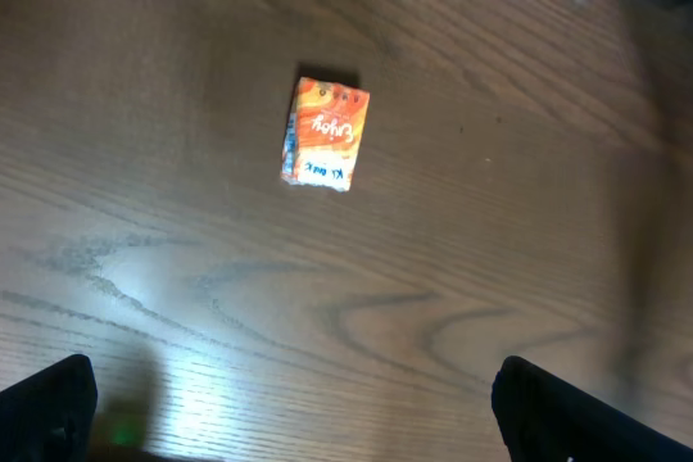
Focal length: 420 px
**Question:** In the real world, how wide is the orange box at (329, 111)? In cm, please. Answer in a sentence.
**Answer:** Measured across, the orange box at (329, 111) comes to 5 centimeters.

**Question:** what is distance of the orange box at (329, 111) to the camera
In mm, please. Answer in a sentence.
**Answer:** The orange box at (329, 111) lies at roughly 297 millimeters from the camera.

